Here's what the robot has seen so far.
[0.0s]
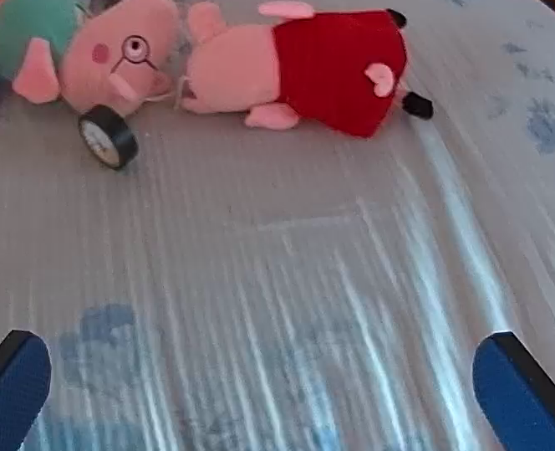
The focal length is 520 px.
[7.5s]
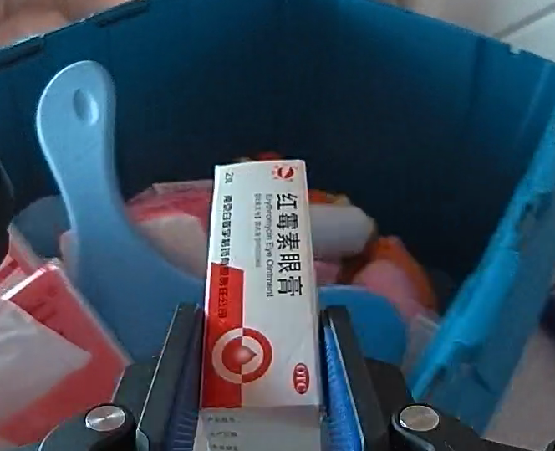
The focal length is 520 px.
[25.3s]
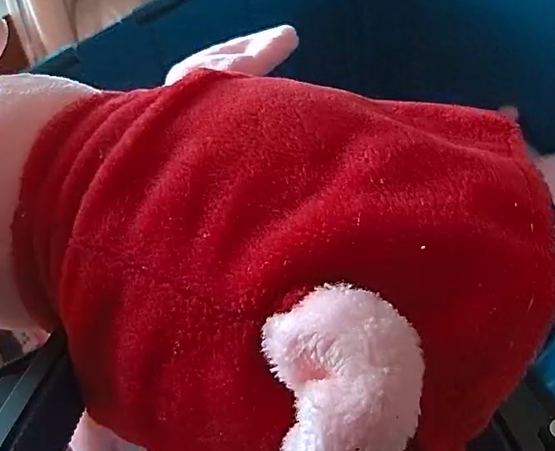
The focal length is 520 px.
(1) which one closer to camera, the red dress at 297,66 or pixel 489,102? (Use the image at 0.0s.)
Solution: red dress at 297,66
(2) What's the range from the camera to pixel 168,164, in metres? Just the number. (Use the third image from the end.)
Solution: 0.420
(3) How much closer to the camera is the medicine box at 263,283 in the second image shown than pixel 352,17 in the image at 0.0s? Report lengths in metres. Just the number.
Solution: 0.286
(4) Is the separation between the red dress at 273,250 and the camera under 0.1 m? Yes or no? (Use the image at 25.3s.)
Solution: yes
